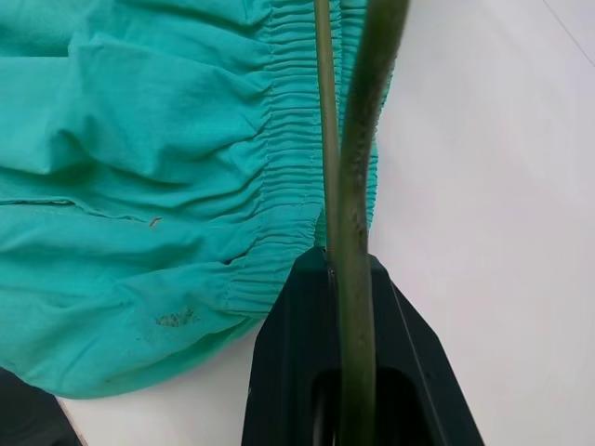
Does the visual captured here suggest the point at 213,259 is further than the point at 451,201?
No

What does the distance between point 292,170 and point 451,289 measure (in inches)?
4.67

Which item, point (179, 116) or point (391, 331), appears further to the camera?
point (179, 116)

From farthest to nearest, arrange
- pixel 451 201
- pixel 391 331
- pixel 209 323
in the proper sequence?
pixel 451 201 → pixel 209 323 → pixel 391 331

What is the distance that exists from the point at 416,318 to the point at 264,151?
0.234 ft

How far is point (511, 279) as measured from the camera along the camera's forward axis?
20.1 centimetres

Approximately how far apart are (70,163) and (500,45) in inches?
10.35

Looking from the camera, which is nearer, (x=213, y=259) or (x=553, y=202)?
(x=213, y=259)

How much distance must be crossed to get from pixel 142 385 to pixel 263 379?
0.259 ft

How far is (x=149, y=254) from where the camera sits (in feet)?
0.370

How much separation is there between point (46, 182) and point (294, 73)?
8.8cm

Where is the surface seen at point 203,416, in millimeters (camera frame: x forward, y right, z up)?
(131, -32, -69)

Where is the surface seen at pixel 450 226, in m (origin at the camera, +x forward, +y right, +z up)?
(0.194, 0.084, -0.001)

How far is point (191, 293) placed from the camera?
4.21 inches

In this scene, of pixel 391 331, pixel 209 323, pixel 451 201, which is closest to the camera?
pixel 391 331

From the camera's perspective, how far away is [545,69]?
251 millimetres

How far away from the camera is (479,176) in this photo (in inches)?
8.23

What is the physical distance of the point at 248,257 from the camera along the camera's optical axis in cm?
11.0

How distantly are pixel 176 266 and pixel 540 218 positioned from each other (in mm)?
213

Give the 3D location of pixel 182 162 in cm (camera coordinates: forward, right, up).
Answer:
(11.5, -3.4, 1.9)

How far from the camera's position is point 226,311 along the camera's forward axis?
0.348 feet

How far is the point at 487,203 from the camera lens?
0.679 ft

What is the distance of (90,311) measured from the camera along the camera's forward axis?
0.113m
